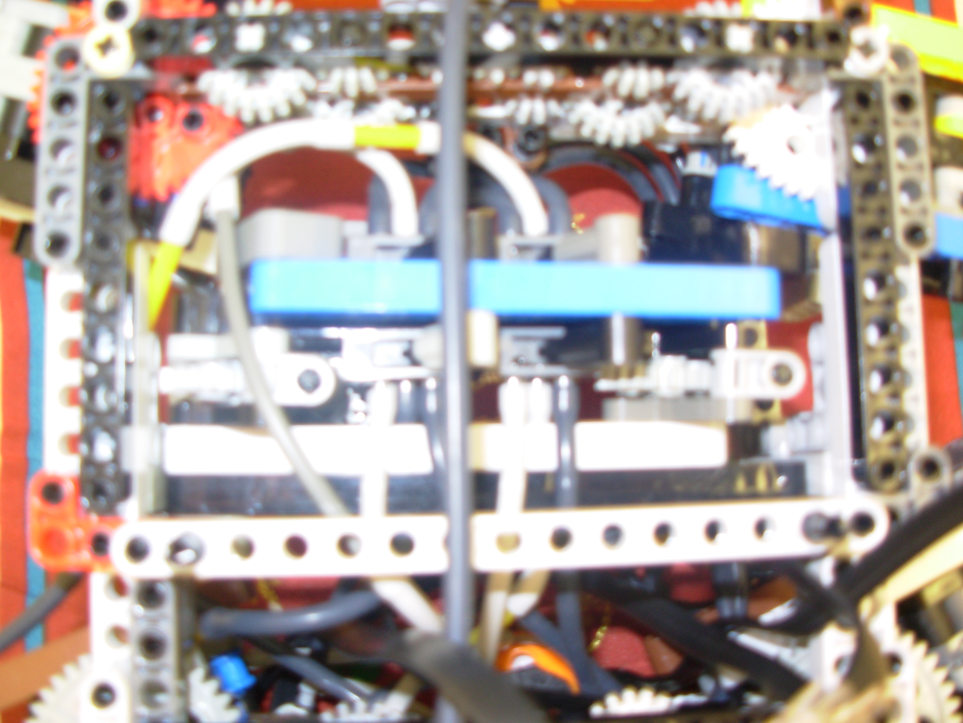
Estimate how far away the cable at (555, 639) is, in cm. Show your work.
Endpoints: (527, 614), (605, 693)
Actual size ~ 2.1 cm
Apparent size = sqrt((605 - 527)**2 + (693 - 614)**2) = 111 px
Focal length ~ 1060 px
Depth = focal length * actual size / apparent size = 1060 * 2.1 / 111 = 20.1 cm
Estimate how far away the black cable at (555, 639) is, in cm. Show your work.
Endpoints: (527, 614), (606, 693)
Actual size ~ 2.1 cm
Apparent size = sqrt((606 - 527)**2 + (693 - 614)**2) = 112 px
Depth = focal length * actual size / apparent size = 1060 * 2.1 / 112 = 19.9 cm
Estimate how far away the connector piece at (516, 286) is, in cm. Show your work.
Endpoints: (247, 289), (781, 289)
Actual size ~ 8.9 cm
Apparent size = 781 - 247 = 534 px
Depth = focal length * actual size / apparent size = 1060 * 8.9 / 534 = 17.7 cm
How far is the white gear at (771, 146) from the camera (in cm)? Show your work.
Endpoints: (788, 104), (788, 194)
Actual size ~ 1.7 cm
Apparent size = 194 - 104 = 90 px
Depth = focal length * actual size / apparent size = 1060 * 1.7 / 90 = 20.0 cm
